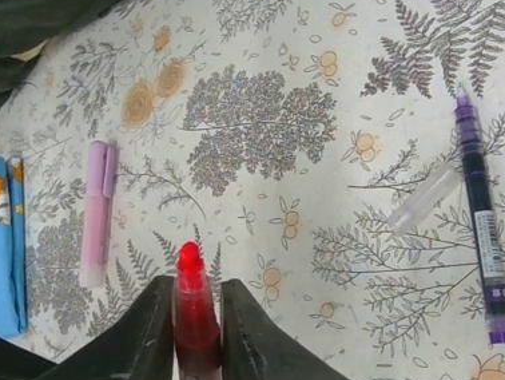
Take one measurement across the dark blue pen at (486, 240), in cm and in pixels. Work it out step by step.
Physical span ~ 12.2 cm
Edge pixels: (462, 85), (502, 343)
Span in pixels = sqrt((502 - 462)**2 + (343 - 85)**2) = 261 px
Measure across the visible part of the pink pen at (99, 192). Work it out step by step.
Physical span ~ 11.5 cm
Edge pixels: (93, 286), (103, 142)
Span in pixels = sqrt((103 - 93)**2 + (286 - 142)**2) = 144 px
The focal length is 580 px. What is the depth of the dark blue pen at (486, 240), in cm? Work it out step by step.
Distance from the camera = focal length * physical span / span in pixels = 580 * 12.2 / 261 = 27.1 cm
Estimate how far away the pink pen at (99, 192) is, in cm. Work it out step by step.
Distance from the camera = focal length * physical span / span in pixels = 580 * 11.5 / 144 = 46.3 cm
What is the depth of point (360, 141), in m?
0.317
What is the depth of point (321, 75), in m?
0.342
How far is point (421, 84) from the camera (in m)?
0.296
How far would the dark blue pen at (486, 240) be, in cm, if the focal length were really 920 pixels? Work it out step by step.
Distance from the camera = focal length * physical span / span in pixels = 920 * 12.2 / 261 = 43.0 cm
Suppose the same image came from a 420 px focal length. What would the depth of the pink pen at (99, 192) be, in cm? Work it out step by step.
Distance from the camera = focal length * physical span / span in pixels = 420 * 11.5 / 144 = 33.5 cm
